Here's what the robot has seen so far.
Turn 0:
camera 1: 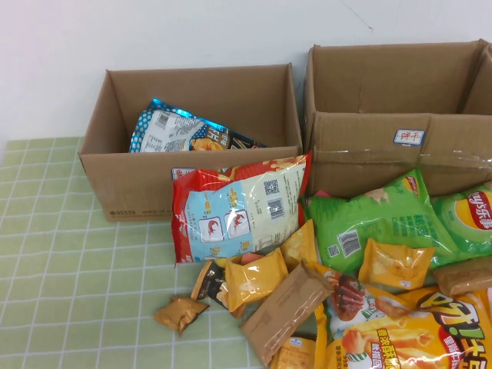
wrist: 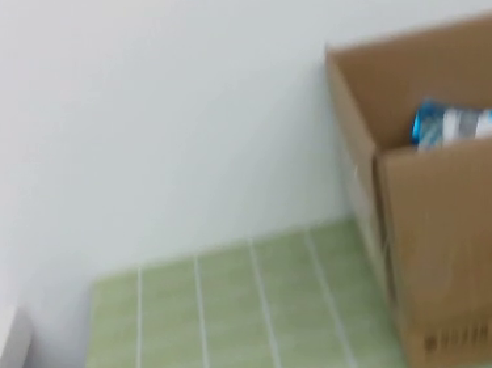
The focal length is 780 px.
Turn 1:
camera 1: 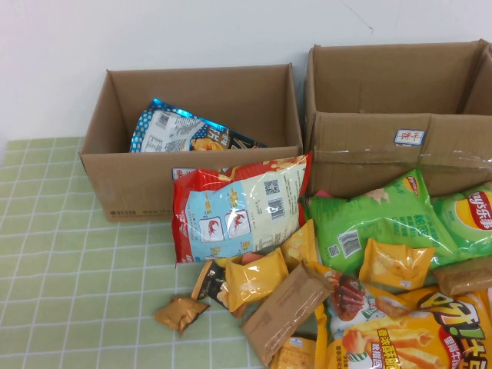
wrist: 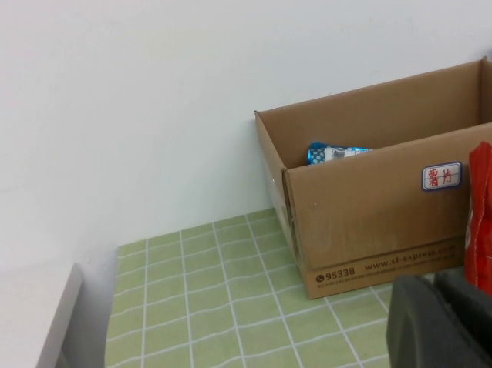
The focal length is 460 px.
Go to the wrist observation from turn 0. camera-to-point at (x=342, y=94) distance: 54.9 centimetres
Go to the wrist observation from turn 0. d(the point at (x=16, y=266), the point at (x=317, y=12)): 33.9 centimetres
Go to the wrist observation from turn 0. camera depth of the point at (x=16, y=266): 70.1 centimetres
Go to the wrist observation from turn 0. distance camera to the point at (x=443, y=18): 61.3 centimetres
